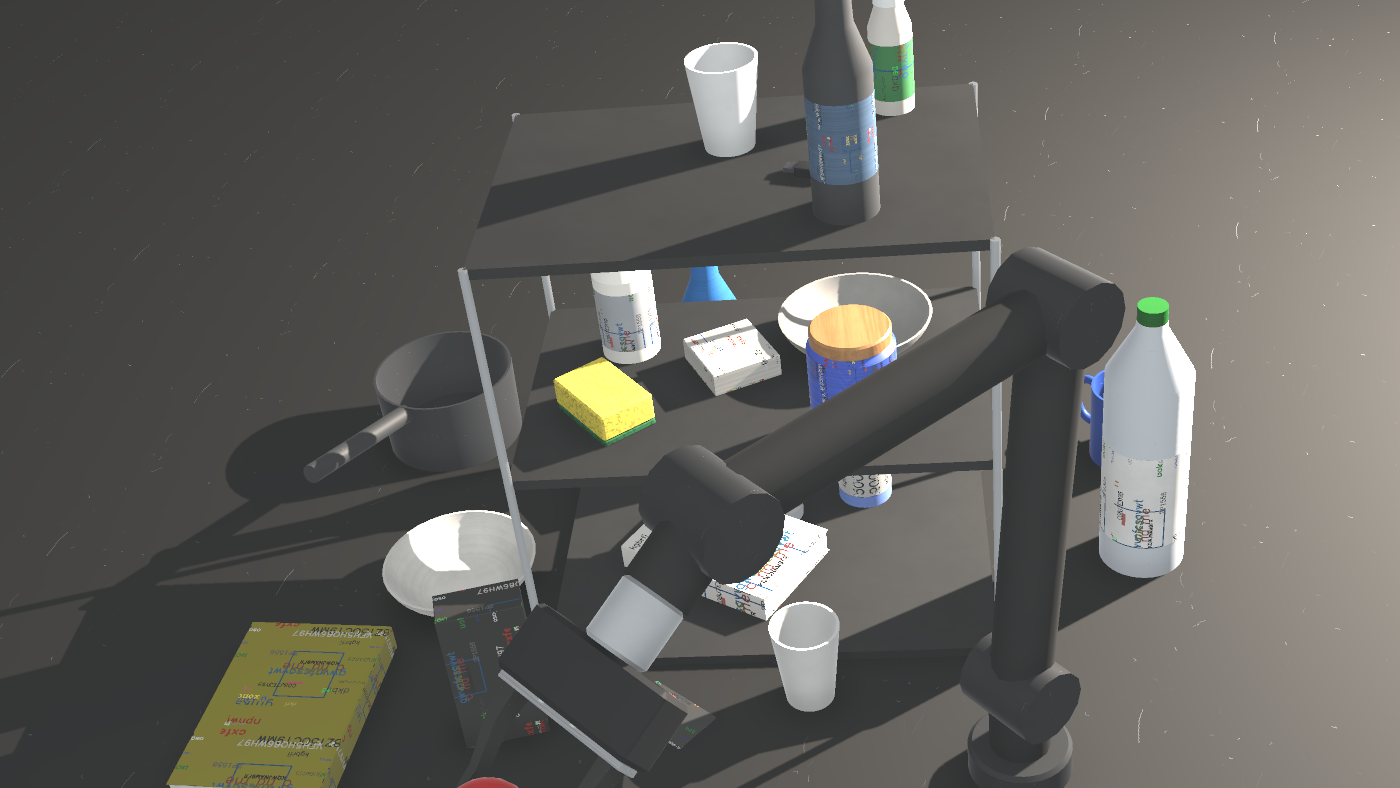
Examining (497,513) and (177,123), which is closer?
(497,513)

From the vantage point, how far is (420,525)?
1.960 metres

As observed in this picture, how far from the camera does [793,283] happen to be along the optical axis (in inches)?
93.64

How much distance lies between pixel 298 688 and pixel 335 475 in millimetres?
404

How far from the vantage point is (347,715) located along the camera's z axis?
1.738m

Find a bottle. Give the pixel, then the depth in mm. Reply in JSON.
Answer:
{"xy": [627, 315], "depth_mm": 1774}

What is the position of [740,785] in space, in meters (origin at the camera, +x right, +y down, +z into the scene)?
(0.038, 0.372, 1.646)

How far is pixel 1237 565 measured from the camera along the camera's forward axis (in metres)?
1.822

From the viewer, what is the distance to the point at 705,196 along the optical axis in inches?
62.69

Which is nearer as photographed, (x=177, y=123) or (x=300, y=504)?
(x=300, y=504)

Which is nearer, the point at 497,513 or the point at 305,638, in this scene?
the point at 305,638

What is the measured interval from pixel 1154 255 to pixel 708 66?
0.923 metres

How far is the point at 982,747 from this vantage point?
5.270ft

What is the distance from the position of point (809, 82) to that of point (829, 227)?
5.27 inches

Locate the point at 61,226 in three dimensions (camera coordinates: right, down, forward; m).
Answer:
(-1.015, -0.266, 2.756)

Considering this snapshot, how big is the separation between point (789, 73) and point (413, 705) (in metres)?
1.506

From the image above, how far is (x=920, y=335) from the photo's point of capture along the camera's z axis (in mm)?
1738

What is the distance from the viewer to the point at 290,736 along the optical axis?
172.2cm
